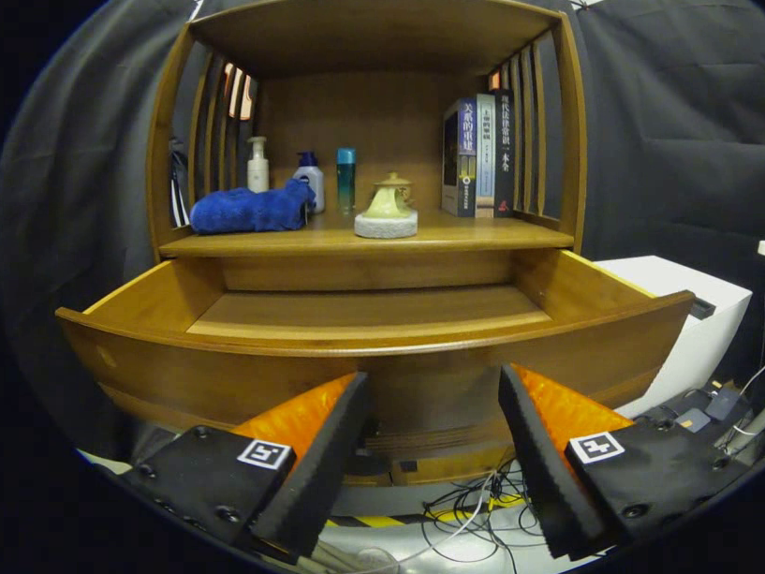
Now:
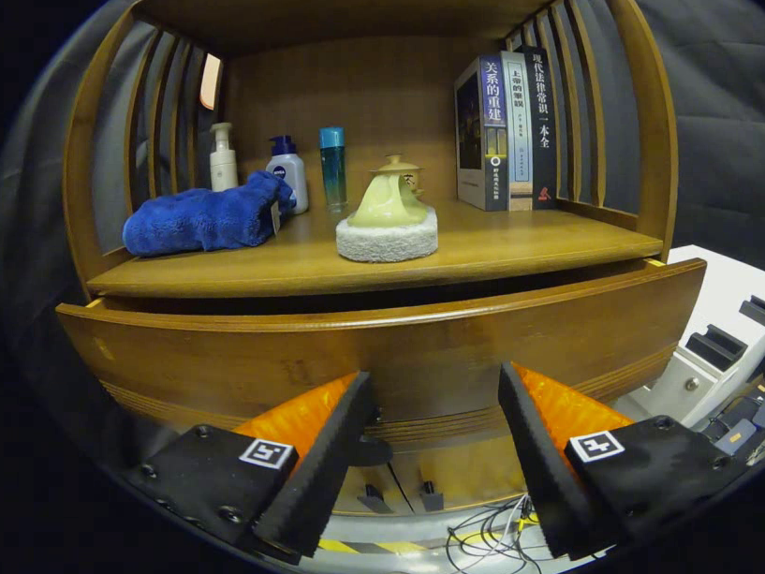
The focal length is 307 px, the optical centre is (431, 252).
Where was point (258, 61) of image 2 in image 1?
[287, 85]
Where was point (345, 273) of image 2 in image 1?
[355, 244]
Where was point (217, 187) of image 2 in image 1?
[254, 187]
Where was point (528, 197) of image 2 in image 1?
[490, 207]
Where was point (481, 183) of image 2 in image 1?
[455, 196]
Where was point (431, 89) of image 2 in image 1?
[424, 118]
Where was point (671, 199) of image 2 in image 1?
[579, 209]
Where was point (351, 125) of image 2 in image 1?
[361, 146]
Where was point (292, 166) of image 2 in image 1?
[314, 176]
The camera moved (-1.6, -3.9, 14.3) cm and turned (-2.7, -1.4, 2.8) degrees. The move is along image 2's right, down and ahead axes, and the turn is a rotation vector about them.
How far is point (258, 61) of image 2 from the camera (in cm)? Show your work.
In image 1: (287, 85)
Lens distortion: too large to triangulate
Depth ≈ 39.7 cm
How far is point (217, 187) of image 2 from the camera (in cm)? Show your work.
In image 1: (254, 187)
Lens distortion: too large to triangulate
Depth ≈ 38.9 cm
